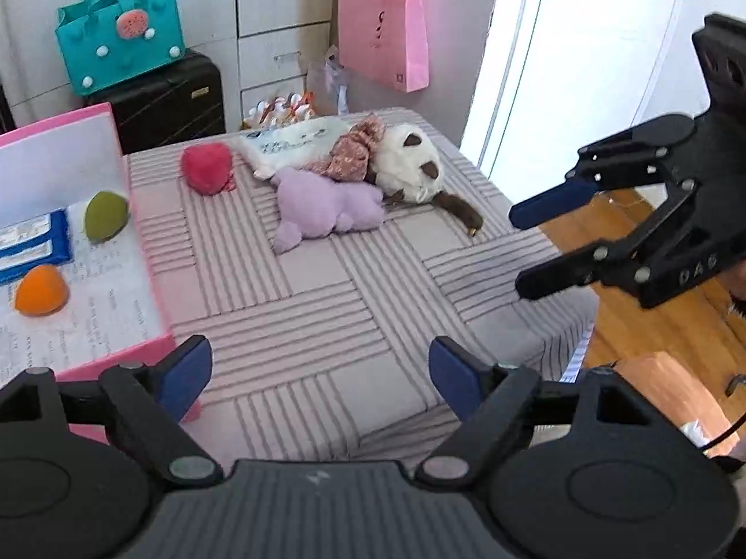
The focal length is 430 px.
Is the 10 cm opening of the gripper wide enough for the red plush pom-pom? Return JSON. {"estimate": true}
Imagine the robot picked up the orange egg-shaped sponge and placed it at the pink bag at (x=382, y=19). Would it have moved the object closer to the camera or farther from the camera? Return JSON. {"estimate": "farther"}
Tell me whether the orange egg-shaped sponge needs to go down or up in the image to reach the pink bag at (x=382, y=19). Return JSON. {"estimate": "up"}
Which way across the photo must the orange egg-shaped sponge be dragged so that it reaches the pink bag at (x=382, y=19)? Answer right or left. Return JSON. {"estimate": "right"}
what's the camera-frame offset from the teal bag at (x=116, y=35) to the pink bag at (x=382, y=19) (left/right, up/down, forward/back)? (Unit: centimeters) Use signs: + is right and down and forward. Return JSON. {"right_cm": 62.2, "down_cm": -10.6, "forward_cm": 18.0}
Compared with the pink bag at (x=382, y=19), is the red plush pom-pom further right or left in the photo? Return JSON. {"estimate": "left"}
